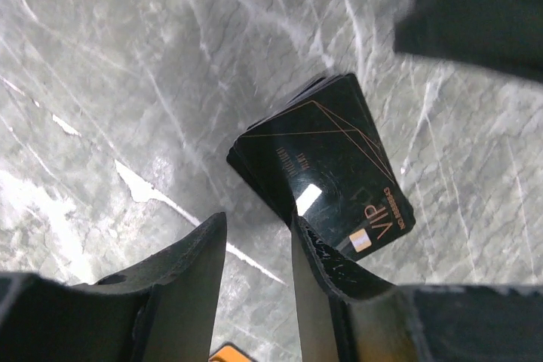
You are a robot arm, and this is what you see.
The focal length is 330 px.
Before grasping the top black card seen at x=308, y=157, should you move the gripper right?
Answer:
yes
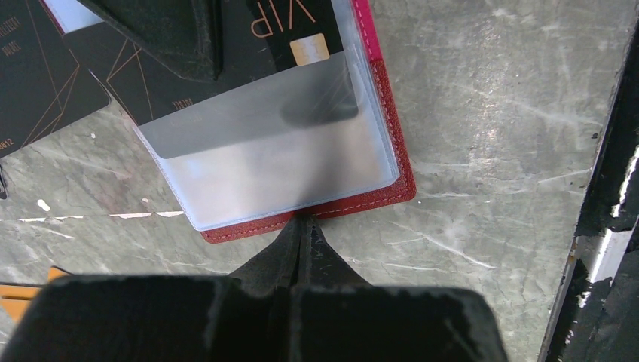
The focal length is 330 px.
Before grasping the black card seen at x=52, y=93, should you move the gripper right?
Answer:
no
